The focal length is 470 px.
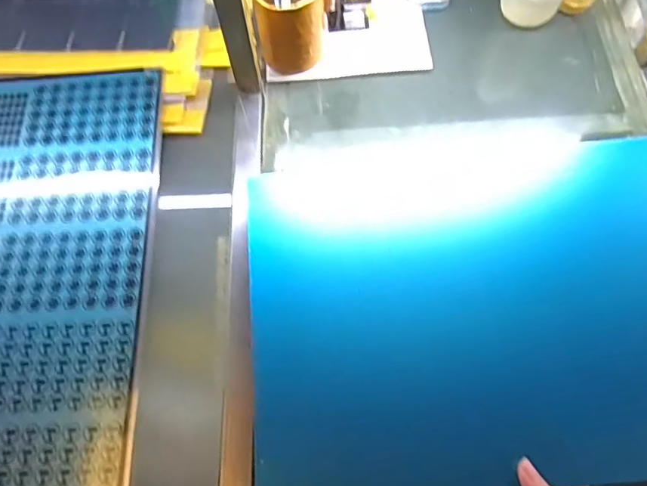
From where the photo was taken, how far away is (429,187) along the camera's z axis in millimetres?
609

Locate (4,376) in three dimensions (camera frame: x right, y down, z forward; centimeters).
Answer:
(-32.1, 13.4, 47.0)

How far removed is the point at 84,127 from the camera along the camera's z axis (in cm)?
57.9

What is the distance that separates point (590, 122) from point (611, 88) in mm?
60

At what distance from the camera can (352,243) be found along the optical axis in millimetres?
604

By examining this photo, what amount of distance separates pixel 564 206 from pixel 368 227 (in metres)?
0.26

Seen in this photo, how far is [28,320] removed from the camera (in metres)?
0.49

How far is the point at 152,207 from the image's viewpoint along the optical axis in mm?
535

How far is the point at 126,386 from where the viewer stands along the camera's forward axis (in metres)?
0.46

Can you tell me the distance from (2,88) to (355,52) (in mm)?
463

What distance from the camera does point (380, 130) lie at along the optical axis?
593mm

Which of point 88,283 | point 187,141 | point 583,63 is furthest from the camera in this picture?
point 583,63

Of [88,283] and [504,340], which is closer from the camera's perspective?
[88,283]

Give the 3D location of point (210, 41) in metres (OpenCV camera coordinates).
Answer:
(-0.151, -0.268, 0.629)

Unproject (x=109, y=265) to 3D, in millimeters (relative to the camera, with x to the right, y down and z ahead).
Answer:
(-235, 25, 513)

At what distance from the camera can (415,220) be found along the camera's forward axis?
61.6cm

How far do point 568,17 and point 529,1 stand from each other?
3.24 inches

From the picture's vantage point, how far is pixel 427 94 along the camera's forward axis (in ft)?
1.98

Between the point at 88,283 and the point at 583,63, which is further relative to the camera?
the point at 583,63

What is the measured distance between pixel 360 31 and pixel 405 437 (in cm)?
53.4

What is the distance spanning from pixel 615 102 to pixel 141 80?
0.59 meters

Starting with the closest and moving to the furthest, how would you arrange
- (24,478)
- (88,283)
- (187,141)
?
(24,478) → (88,283) → (187,141)

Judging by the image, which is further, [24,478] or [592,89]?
[592,89]
